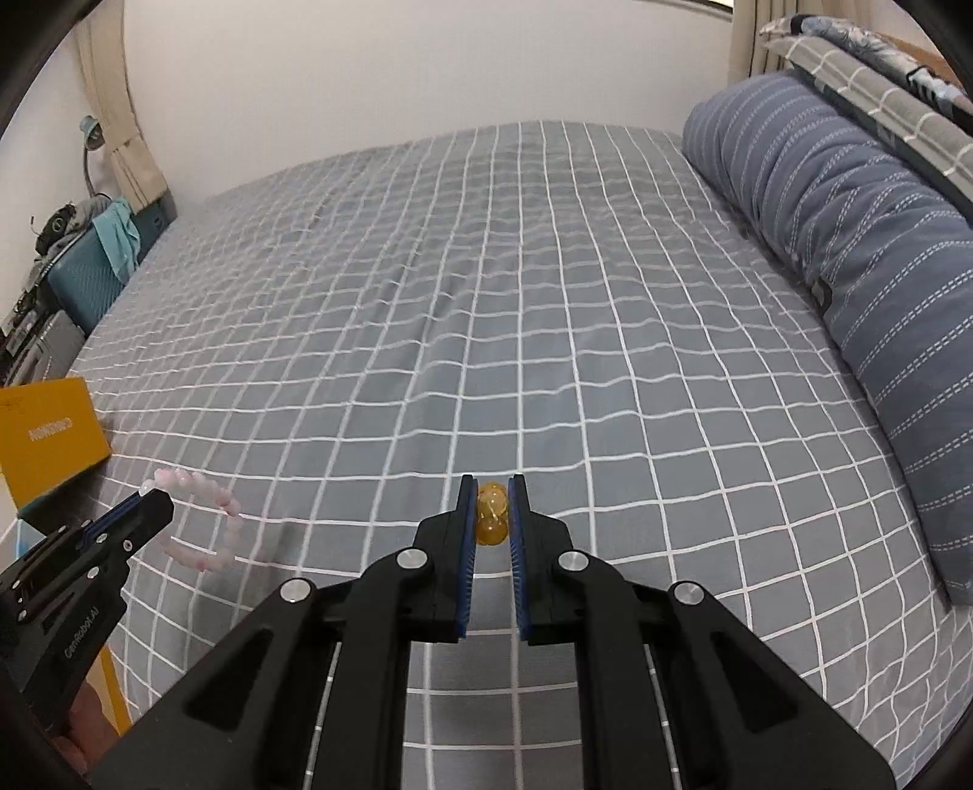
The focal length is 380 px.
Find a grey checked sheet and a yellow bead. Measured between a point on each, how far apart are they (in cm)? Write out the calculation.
Grey checked sheet: pixel (342, 335), depth ≈ 37.7 cm
Yellow bead: pixel (491, 500), depth ≈ 11.3 cm
Gap across the image ≈ 19.1 cm
Depth gap = 37.7 - 11.3 = 26.4 cm
Total distance = √(gap across the image² + depth gap²) = √(19.1² + 26.4²) = 32.6 cm
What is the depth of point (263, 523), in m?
0.237
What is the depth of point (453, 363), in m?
0.334
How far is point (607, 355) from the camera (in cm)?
32.4
